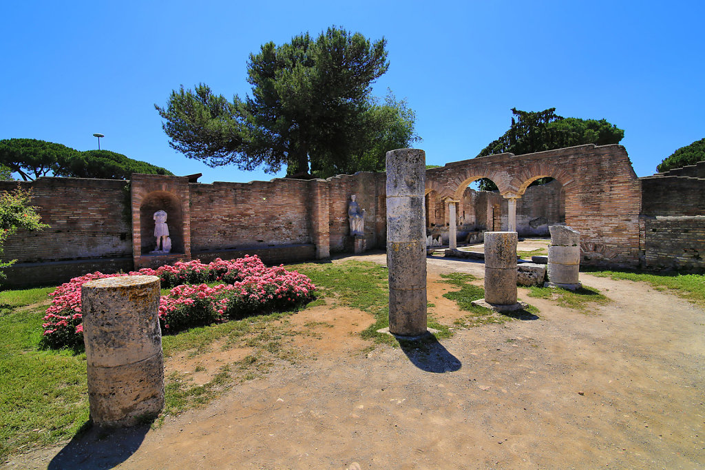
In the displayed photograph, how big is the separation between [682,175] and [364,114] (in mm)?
16972

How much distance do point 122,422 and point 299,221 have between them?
11795mm

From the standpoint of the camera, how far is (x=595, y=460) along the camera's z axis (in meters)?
2.76

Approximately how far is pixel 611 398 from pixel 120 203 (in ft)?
42.7

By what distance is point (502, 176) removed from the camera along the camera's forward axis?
14.2m

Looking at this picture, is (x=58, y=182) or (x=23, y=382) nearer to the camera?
(x=23, y=382)

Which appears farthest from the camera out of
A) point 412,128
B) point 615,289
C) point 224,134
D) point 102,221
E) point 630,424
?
point 412,128

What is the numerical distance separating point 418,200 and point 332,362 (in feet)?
9.09

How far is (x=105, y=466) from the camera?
274 cm

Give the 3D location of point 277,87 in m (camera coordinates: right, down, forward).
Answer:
(-4.16, -8.22, 18.86)

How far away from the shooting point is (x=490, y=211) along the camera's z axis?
24688 millimetres

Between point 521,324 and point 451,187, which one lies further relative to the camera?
point 451,187

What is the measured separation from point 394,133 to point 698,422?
91.8ft

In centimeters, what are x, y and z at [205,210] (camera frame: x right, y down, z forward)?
(-549, -91, 1266)

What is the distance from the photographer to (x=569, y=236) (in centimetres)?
861

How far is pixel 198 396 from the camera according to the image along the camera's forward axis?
151 inches

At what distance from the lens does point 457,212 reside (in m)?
22.5

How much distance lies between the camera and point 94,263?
10.1 m

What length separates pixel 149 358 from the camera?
3.43m

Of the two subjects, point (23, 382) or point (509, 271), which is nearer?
point (23, 382)

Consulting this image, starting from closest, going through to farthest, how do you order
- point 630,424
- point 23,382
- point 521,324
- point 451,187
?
1. point 630,424
2. point 23,382
3. point 521,324
4. point 451,187

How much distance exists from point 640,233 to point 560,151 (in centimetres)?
372

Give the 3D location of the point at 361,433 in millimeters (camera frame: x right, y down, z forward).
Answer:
(86, 1844, 3145)
